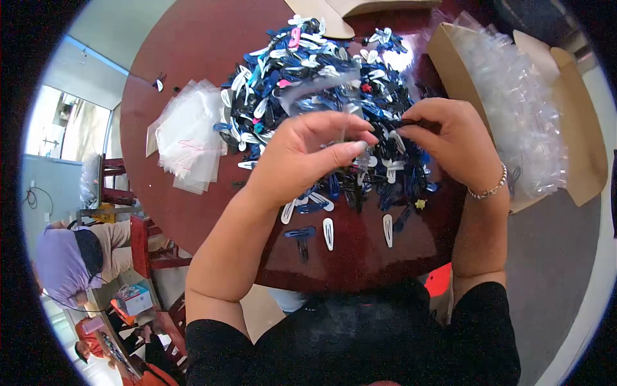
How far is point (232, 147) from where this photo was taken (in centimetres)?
28.4

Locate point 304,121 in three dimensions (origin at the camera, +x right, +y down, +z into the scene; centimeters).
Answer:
(-2.0, -6.7, 17.5)

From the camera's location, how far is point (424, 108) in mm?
165

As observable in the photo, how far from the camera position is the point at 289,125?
174 millimetres

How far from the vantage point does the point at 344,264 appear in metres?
0.285

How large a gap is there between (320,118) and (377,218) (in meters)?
0.167

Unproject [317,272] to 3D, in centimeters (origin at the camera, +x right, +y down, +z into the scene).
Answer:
(-1.2, 12.1, 28.8)

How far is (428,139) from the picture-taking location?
0.558 feet

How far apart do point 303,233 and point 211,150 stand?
204 mm

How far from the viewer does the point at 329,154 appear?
17.2 cm

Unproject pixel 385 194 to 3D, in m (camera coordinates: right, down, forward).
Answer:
(0.086, 0.002, 0.275)

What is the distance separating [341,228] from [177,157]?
31.5 cm

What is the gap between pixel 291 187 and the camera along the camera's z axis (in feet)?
0.571

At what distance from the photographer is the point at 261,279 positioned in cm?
31.0

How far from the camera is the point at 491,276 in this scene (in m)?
0.194
